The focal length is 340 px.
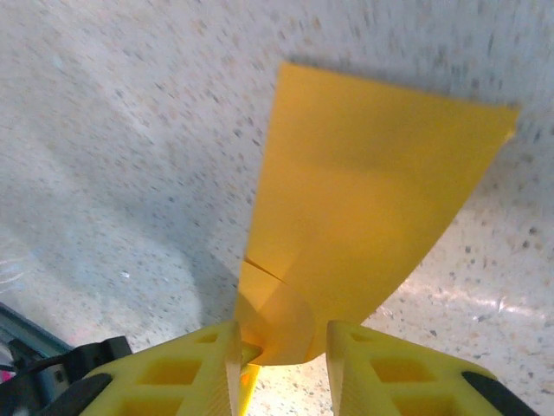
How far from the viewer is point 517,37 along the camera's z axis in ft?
0.335

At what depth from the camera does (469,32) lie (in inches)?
4.25

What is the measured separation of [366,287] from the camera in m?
0.153

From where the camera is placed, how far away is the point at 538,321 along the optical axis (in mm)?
119

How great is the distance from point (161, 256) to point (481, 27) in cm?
21.4

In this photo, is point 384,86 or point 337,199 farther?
point 337,199

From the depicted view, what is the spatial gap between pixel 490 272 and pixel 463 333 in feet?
0.095

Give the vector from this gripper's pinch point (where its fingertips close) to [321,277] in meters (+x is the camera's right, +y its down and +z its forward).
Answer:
(0.020, -0.002, 0.072)

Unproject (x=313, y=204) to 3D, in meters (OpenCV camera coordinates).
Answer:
(0.016, -0.003, 0.156)

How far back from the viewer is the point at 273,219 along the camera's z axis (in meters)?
0.172

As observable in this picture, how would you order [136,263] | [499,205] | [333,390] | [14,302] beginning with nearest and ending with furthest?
[333,390], [499,205], [136,263], [14,302]

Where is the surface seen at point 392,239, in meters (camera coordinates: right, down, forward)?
(0.047, 0.012, 0.140)

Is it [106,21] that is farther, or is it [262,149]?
[106,21]

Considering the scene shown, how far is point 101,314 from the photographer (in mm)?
314

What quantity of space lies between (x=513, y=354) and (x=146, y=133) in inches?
8.46

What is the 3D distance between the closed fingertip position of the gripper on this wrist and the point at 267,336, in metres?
0.110

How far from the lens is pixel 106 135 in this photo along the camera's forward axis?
232 millimetres

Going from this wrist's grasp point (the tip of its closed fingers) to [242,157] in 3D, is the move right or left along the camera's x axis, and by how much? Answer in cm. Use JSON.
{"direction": "left", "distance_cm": 1.9}

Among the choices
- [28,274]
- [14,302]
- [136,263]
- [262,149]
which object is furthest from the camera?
[14,302]

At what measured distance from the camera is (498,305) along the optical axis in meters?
0.125

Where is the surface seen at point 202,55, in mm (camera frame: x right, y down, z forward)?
(-38, -78, 169)

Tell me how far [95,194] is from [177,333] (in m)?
0.124

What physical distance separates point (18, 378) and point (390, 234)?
0.591 ft

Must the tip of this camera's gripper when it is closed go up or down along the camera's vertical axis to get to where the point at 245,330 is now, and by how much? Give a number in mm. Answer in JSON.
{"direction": "down", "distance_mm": 37}

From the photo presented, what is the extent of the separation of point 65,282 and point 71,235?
2.76 inches

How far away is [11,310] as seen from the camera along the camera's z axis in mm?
478

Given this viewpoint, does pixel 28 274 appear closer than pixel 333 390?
No
